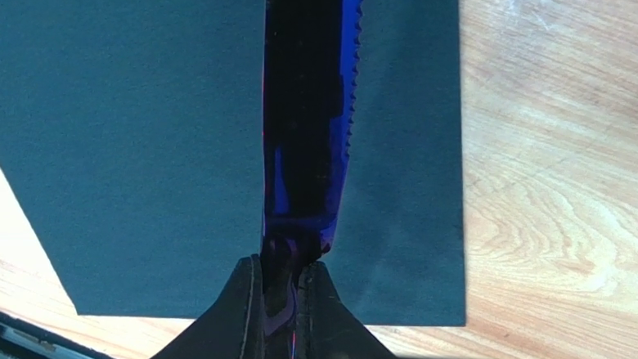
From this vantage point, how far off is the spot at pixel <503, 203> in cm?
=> 19.6 cm.
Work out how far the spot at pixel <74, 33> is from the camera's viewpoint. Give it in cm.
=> 19.1 cm.
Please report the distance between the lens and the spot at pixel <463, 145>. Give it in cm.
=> 18.8 cm.
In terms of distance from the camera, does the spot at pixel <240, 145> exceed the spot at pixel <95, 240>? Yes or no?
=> No.
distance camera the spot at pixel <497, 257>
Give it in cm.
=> 20.8 cm.
